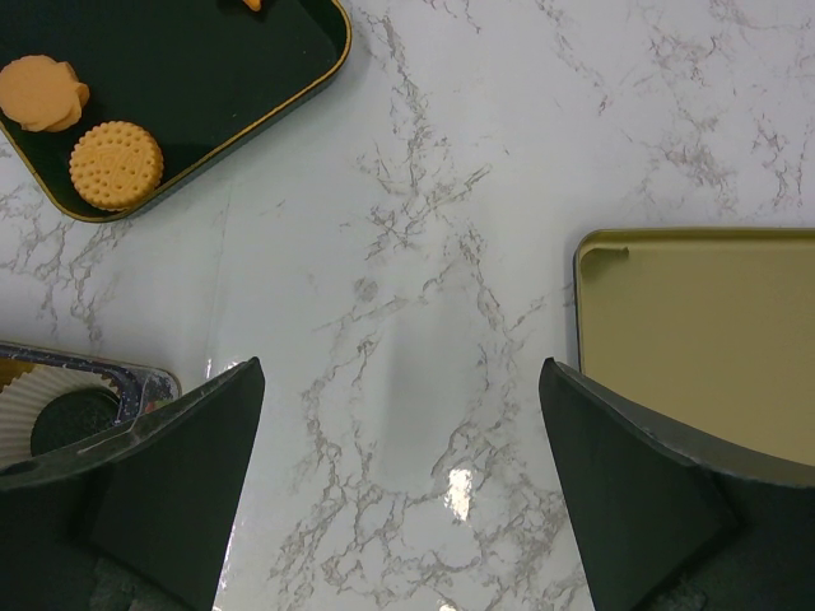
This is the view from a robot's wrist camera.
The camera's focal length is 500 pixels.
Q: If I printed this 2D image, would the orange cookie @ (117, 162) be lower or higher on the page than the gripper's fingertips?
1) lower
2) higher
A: 2
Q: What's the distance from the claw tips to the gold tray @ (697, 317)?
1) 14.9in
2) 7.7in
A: 2
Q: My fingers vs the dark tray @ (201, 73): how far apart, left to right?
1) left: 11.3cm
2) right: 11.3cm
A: 1
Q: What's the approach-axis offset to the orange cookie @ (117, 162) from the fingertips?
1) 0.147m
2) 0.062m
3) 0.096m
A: 1
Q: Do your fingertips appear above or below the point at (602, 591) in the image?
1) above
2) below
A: 1
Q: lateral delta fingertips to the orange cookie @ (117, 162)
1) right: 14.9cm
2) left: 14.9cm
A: 2
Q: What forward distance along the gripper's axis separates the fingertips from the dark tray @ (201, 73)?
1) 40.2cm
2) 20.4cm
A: 2
